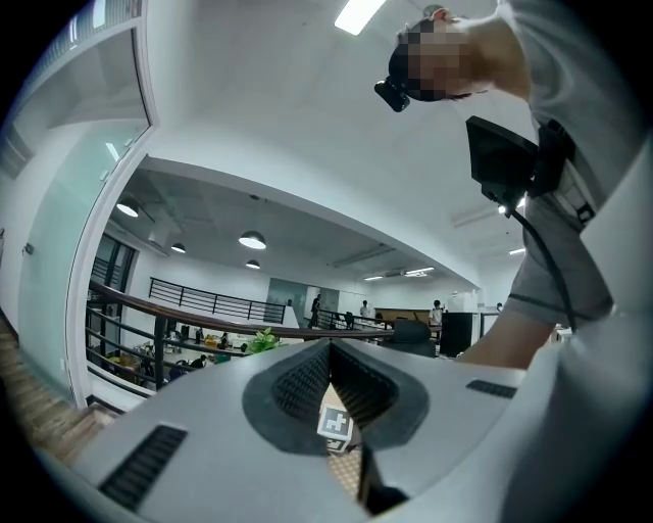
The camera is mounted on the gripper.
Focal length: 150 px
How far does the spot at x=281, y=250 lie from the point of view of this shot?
Roughly 656.2cm.
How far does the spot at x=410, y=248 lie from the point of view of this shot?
Roughly 211.9cm.
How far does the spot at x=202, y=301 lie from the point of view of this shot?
Roughly 514.4cm.
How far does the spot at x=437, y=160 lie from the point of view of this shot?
Roughly 214.8cm.
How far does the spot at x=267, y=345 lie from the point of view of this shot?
Roughly 72.8cm.
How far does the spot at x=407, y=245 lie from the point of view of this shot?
Roughly 204.4cm.
